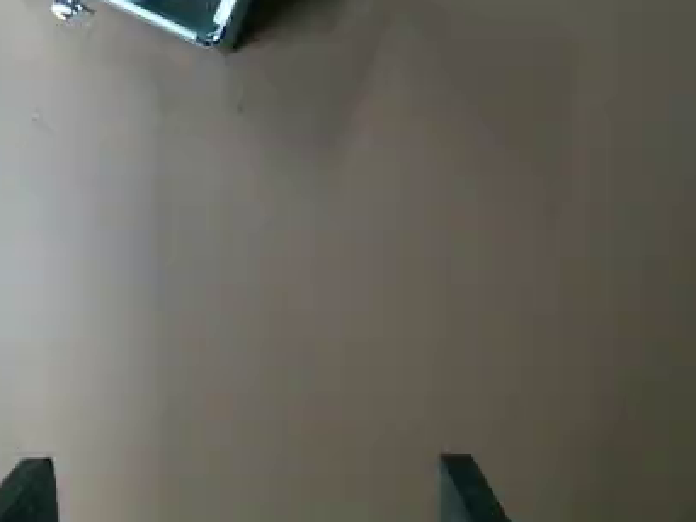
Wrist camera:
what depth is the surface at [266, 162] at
62.2 centimeters

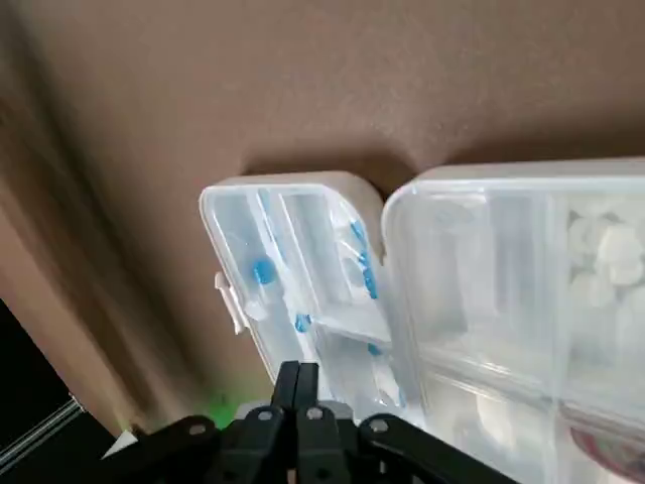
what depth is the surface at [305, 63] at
10.8 centimeters

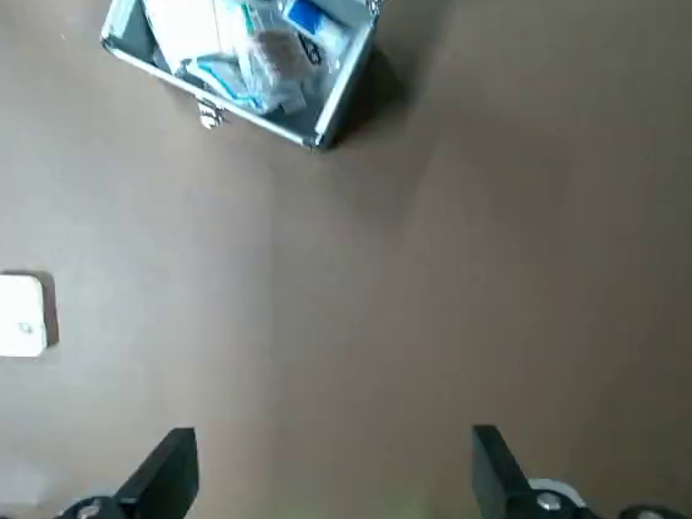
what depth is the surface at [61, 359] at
67.8 centimeters

